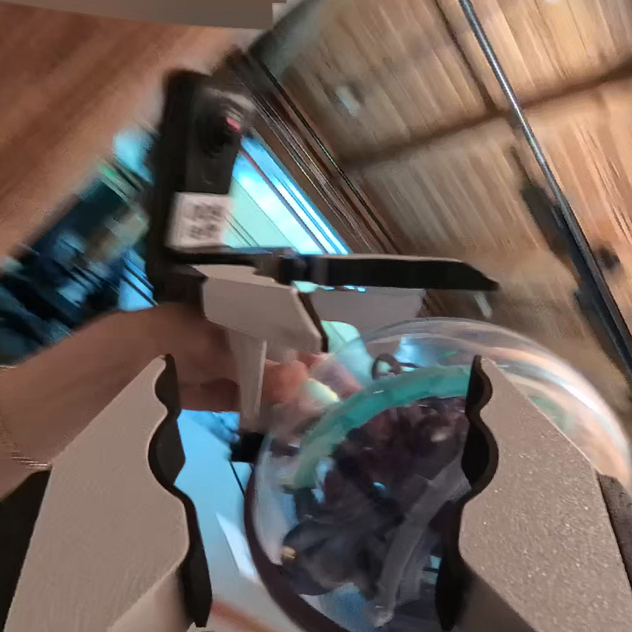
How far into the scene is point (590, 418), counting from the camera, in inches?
5.7 in.
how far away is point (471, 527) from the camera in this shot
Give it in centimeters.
7.0 cm.
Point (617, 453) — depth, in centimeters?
14.9 cm.
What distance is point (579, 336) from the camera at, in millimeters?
4530 mm.
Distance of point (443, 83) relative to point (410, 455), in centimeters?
396.2 cm.
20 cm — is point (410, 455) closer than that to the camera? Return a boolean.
True
